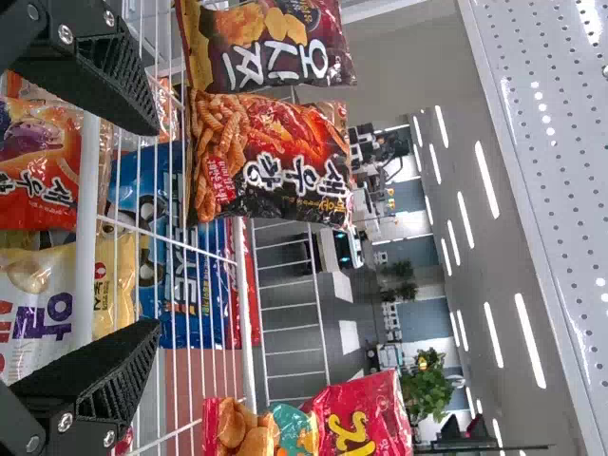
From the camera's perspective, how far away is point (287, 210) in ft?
1.400

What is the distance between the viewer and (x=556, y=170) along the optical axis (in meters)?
0.419

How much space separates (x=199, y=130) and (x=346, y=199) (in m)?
0.189

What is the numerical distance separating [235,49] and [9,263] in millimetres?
330

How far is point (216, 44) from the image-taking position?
1.428 ft

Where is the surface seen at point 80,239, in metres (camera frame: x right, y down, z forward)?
(-0.156, 0.010, 0.255)

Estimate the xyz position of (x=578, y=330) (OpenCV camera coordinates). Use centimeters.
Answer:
(27.6, 10.7, 37.9)

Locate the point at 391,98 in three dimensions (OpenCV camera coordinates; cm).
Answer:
(50.2, -76.7, 224.2)

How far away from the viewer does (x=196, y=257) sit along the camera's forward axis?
0.469 m

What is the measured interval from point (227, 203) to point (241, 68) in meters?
0.173

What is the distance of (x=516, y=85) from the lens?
450 millimetres

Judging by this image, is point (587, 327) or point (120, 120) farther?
point (587, 327)

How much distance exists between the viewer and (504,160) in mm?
433

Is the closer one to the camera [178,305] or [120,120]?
[120,120]

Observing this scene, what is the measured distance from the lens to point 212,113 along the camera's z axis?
413 mm

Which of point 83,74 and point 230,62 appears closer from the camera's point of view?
point 83,74

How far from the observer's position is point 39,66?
0.344 feet

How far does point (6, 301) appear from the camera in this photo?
342 millimetres

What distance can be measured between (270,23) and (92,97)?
1.281 ft

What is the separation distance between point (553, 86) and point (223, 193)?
15.86 inches

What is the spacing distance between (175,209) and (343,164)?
219 millimetres
